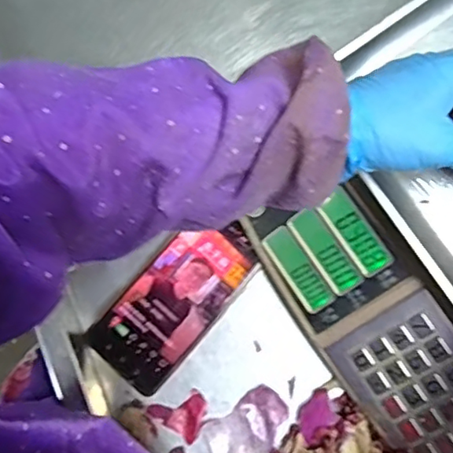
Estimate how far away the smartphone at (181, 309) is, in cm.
48.5
